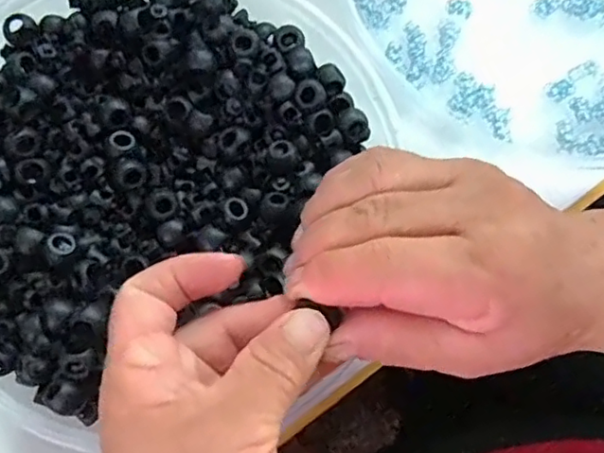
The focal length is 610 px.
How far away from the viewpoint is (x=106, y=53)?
0.30 m

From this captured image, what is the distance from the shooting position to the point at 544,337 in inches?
7.87

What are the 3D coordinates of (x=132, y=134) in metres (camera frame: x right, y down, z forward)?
(-0.083, -0.045, 0.295)

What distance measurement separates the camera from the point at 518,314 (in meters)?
0.19

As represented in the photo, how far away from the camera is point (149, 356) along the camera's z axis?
19.5 cm

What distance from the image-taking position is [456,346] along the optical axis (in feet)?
0.67

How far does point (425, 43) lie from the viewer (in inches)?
13.65

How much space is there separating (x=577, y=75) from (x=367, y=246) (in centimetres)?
22.5

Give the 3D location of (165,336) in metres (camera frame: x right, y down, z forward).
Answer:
(-0.046, 0.037, 0.203)

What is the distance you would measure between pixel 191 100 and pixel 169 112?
12 mm

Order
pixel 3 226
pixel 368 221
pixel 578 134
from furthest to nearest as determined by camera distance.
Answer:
pixel 578 134 → pixel 3 226 → pixel 368 221

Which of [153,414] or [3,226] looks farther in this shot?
[3,226]

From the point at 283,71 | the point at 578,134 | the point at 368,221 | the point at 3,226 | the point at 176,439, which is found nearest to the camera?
the point at 176,439

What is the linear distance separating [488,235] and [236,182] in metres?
0.14

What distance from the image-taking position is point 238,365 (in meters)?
0.19

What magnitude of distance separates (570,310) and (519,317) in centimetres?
1.7

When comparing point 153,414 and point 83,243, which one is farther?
point 83,243

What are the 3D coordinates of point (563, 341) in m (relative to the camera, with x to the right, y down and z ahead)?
(0.085, 0.038, 0.206)

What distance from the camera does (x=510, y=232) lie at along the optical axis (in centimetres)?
18.9

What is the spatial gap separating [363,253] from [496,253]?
0.130 feet

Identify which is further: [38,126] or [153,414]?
[38,126]

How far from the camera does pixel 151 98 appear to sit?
0.978ft

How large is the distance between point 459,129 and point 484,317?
16.4cm
